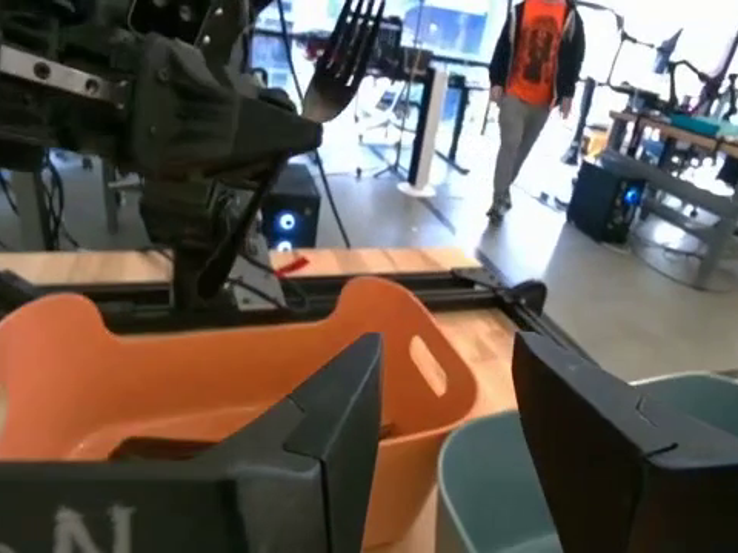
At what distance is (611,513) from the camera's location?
6.6cm

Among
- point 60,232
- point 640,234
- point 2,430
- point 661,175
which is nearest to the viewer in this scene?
point 2,430

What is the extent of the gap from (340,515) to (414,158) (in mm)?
3822

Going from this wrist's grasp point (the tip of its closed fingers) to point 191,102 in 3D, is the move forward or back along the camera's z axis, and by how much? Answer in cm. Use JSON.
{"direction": "forward", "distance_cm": 12.6}

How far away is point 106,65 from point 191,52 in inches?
1.41

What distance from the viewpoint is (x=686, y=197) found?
9.972 feet

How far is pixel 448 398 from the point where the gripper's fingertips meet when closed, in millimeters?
250

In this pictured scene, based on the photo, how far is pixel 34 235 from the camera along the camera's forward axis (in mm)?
1476

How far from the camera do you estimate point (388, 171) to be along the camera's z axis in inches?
161.40

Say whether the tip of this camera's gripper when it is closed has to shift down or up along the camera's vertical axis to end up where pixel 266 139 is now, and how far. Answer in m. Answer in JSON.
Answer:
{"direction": "up", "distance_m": 0.080}

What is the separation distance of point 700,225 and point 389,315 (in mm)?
3410

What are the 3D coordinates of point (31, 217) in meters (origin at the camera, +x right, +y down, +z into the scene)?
(-0.926, -0.164, 1.455)

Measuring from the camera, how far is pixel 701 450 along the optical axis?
57mm

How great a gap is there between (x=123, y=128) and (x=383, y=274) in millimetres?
452

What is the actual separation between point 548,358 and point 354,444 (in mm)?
39

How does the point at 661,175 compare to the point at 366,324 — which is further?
the point at 661,175

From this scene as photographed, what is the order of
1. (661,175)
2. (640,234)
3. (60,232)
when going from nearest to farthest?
(60,232)
(661,175)
(640,234)

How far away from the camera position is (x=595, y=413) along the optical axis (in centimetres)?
6.9

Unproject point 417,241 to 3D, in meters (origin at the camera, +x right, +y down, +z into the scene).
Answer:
(0.295, -0.207, 2.988)

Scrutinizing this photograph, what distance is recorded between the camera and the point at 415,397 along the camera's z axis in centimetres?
38.6

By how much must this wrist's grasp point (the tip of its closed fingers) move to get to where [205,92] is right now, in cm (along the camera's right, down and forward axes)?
(-9.3, -10.0, 12.2)

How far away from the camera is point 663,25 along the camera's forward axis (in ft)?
11.77

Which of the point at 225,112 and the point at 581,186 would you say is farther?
the point at 581,186

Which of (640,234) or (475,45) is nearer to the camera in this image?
(640,234)

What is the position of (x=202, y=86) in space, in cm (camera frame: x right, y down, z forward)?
(-7.4, -8.5, 22.9)

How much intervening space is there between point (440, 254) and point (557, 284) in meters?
2.10

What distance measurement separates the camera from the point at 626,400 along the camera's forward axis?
0.07 metres
